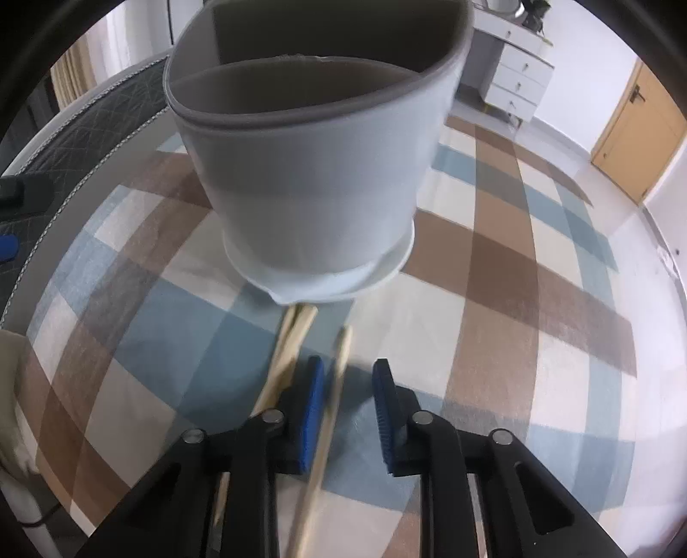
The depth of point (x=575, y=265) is 18.2 cm.
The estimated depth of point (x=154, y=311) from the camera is 13.0 cm.
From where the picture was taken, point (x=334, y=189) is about 7.1 cm away.
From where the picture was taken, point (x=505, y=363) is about 13.5 cm away.
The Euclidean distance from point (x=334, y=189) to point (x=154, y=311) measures 13.6 cm.
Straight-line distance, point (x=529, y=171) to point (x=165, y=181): 41.0 cm.
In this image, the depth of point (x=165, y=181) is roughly 18.6 cm.
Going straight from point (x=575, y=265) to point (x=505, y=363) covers 14.7 cm.
